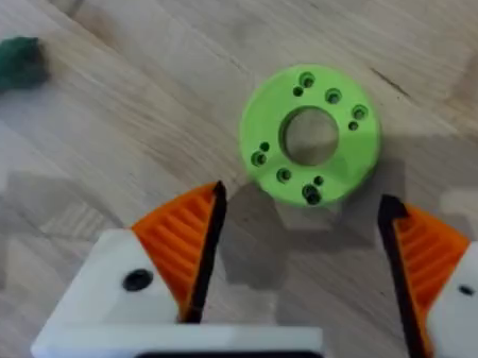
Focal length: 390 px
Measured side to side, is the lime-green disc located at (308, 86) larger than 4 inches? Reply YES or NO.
NO.
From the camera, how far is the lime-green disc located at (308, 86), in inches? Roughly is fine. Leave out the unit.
10
